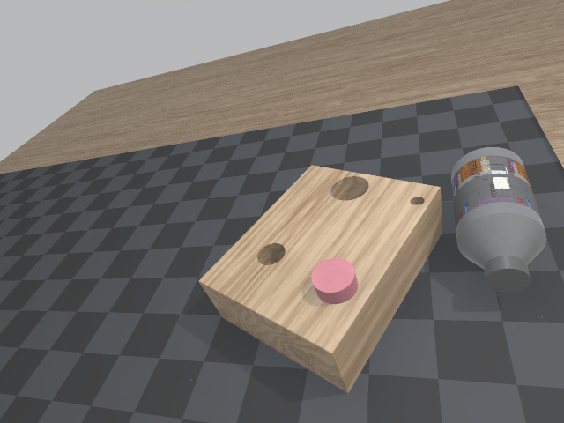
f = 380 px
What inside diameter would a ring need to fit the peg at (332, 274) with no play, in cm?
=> 3.5 cm
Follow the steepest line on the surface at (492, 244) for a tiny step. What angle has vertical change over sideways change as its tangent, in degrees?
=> 45°
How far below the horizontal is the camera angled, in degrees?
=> 37°
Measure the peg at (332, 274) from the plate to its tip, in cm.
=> 1.5 cm
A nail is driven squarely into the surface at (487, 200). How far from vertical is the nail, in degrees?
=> 15°
